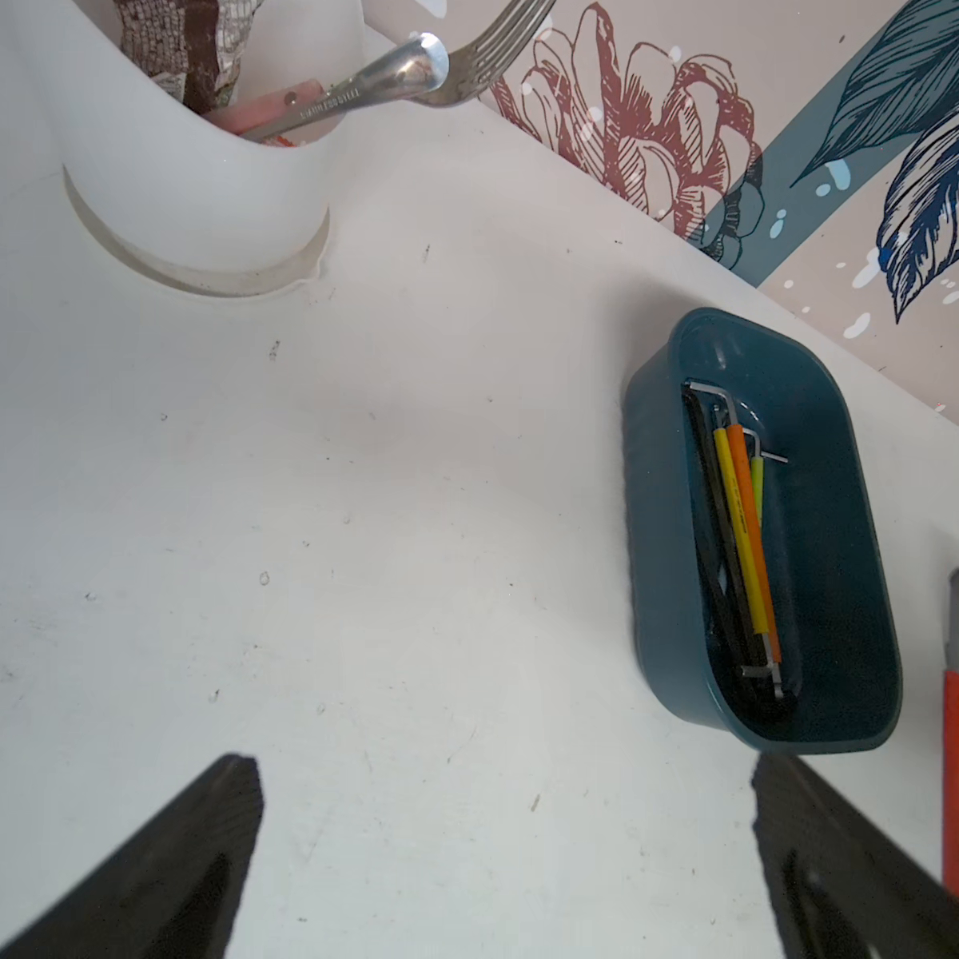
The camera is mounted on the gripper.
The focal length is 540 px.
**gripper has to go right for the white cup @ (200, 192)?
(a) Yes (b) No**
(b) No

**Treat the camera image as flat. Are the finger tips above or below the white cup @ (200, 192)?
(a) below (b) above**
(a) below

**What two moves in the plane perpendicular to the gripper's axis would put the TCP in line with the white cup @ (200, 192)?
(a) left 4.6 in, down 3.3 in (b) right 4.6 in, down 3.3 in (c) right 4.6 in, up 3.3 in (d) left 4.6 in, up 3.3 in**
(d) left 4.6 in, up 3.3 in

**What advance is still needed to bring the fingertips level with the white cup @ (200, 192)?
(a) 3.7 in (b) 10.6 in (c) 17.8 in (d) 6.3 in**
(d) 6.3 in

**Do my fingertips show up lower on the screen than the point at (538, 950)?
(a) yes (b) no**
(b) no

